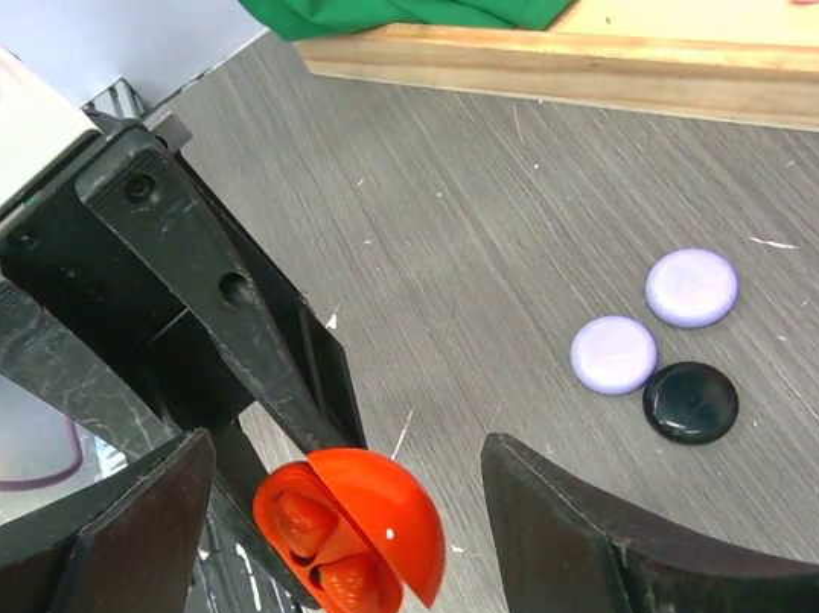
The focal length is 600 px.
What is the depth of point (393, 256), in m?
0.46
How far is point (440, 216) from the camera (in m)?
0.45
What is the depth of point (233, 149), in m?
0.55
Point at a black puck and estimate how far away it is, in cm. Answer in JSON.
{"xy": [688, 396], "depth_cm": 33.8}
